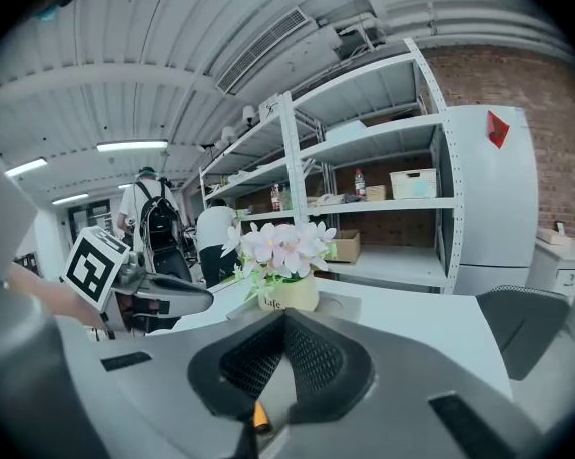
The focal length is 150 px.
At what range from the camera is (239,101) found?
197.8cm

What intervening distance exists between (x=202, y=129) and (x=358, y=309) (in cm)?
357.9

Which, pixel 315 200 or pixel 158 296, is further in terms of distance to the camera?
pixel 315 200

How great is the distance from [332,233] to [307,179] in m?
1.522

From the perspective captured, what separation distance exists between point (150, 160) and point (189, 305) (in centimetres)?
478.2

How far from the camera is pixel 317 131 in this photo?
147.0 cm

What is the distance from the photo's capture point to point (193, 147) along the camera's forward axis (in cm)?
303.4

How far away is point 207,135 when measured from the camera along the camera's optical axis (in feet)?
9.012

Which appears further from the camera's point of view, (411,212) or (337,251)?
(411,212)

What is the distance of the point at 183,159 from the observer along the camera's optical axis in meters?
3.478

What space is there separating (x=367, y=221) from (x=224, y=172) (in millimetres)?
2269

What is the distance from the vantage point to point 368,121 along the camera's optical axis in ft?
3.891

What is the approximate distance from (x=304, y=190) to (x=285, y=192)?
1.447 feet

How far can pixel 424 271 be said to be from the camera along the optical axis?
70.2cm

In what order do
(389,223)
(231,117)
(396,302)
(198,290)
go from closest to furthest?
(198,290)
(396,302)
(389,223)
(231,117)

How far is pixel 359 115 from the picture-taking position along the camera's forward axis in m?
1.168

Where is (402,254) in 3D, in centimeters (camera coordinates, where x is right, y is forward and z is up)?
(90.0, 102.0, -18.9)

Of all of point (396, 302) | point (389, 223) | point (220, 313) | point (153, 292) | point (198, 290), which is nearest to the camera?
point (153, 292)

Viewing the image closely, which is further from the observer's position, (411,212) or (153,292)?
(411,212)

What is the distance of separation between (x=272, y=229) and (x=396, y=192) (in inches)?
31.88

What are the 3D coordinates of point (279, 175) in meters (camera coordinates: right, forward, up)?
(-0.082, 1.629, 0.599)

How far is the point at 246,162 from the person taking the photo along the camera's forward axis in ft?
7.117

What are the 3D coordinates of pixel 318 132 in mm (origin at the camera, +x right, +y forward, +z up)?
(329, 1465, 1044)
